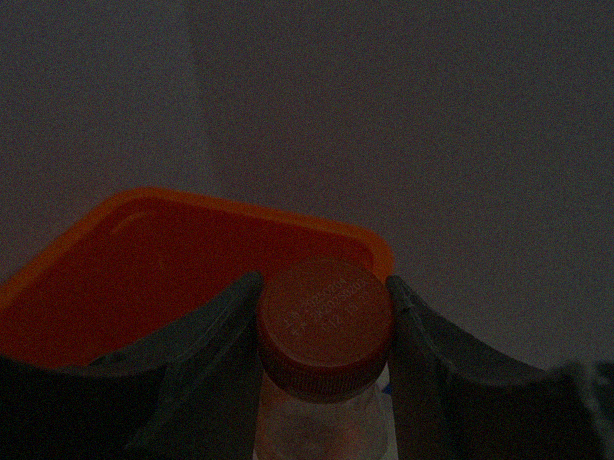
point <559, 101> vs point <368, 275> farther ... Point <559, 101>
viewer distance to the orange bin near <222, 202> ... 0.449 m
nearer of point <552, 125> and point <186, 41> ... Point <552, 125>
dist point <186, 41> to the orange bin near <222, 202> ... 0.213 m
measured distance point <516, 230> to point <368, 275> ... 0.461 m
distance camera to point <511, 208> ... 0.492 m
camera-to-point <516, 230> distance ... 0.508 m
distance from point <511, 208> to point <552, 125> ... 0.114 m
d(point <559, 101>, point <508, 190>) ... 0.117 m
